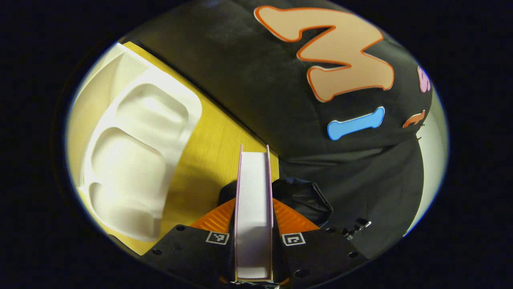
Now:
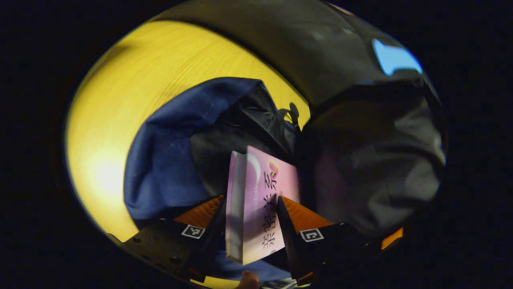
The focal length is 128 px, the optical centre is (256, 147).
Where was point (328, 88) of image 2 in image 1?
[289, 150]
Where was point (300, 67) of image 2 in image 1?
[272, 140]
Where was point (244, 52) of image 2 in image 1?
[239, 133]
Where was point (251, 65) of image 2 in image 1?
[243, 144]
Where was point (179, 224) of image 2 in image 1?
on the gripper
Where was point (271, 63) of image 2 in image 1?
[254, 136]
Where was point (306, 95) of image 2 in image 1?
[275, 152]
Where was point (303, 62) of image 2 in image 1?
[275, 138]
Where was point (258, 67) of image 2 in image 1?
[247, 143]
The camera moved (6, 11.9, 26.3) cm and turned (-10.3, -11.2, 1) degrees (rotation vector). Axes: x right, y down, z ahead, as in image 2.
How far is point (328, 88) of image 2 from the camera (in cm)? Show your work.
In image 1: (289, 150)
Lens distortion: too large to triangulate
Estimated depth ≈ 33.5 cm
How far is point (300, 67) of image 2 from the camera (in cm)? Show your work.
In image 1: (272, 140)
Lens distortion: too large to triangulate
Estimated depth ≈ 28.6 cm
